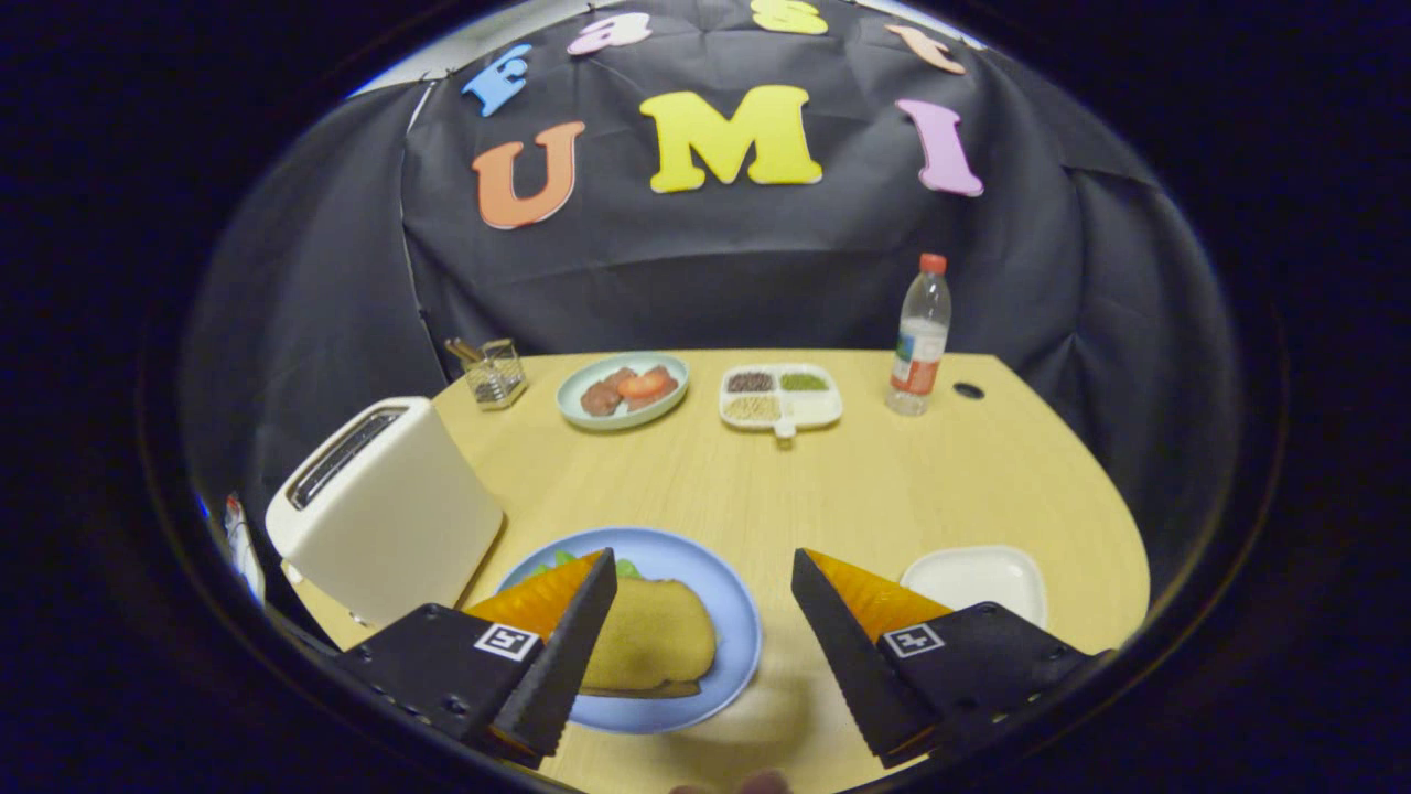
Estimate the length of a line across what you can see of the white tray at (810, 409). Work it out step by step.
Real size ≈ 16.3 cm
Opposite edges: (719, 400), (841, 400)
Size in pixels = 841 − 719 = 122 px
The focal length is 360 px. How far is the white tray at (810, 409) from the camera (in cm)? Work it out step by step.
Distance = focal length × real size / size in pixels = 360 × 16.3 / 122 = 48.1 cm
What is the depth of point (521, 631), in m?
0.066
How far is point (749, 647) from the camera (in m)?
0.172
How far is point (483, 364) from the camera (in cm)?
47.0
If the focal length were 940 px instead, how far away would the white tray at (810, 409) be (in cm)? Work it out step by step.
Distance = focal length × real size / size in pixels = 940 × 16.3 / 122 = 125.6 cm
